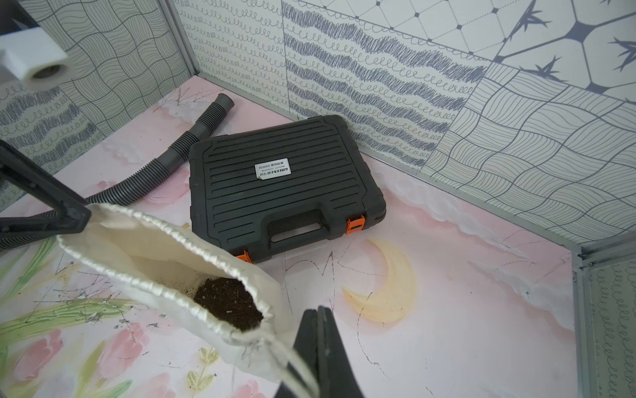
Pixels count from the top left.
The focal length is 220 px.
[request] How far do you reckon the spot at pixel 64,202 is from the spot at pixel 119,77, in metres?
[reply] 0.68
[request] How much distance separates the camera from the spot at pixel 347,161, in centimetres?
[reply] 48
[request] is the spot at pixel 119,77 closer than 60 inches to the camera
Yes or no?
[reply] yes
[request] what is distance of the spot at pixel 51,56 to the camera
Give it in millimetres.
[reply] 161
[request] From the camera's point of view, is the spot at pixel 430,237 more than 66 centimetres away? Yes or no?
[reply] no
